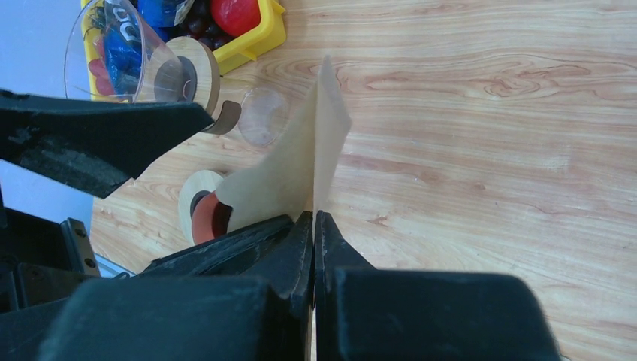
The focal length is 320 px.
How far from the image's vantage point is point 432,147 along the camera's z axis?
34.4cm

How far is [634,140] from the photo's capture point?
0.27 metres

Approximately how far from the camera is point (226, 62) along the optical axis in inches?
17.50

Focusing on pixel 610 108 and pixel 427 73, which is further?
pixel 427 73

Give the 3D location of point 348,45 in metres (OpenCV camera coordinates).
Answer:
(0.041, -0.161, 0.390)

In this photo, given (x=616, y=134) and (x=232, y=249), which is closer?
(x=232, y=249)

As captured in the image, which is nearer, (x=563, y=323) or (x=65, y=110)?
(x=65, y=110)

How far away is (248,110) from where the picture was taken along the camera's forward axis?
46.1 cm

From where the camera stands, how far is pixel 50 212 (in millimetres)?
640

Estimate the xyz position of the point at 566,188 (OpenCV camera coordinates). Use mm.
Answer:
(227, 9, 289)

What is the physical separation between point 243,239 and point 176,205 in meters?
0.46

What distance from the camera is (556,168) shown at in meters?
0.29

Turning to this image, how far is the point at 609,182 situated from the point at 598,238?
0.05m

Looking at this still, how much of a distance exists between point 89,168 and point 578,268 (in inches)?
14.96

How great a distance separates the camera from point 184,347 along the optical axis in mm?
30

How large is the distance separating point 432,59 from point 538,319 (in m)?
0.36

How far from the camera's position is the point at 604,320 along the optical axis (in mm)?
276
